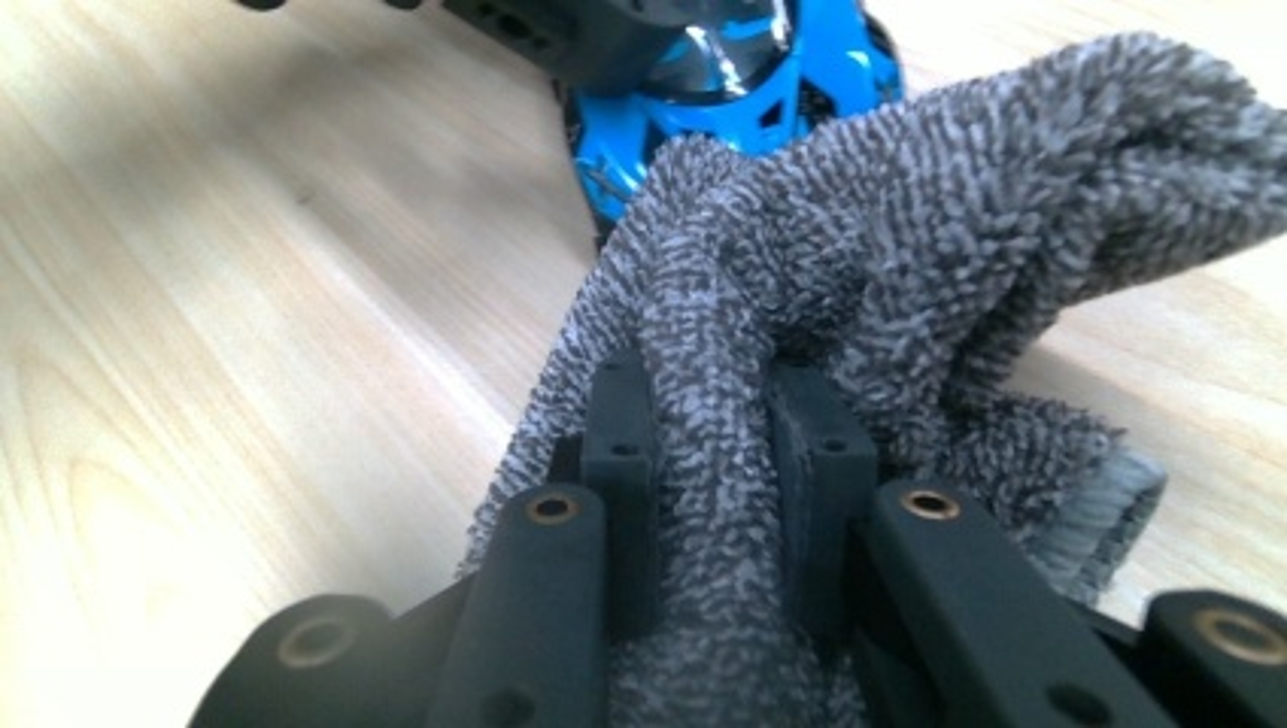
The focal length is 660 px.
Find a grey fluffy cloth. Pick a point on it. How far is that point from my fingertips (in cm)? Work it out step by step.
Where the fingertips would meet: pixel (694, 401), depth ≈ 11.2 cm
Grey fluffy cloth: pixel (881, 250), depth ≈ 8.0 cm
Ahead = object depth - fingertip depth = 8.0 - 11.2 = -3.2 cm
Right of the fingertips ≈ 2.0 cm
Down from the fingertips ≈ -2.0 cm
Distance = sqrt(ahead^2 + right^2 + down^2) = sqrt((-3.2)^2 + 2.0^2 + (-2.0)^2) = 4.3 cm
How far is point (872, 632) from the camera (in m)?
0.064
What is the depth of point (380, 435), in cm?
14.0
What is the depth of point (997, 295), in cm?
7.7
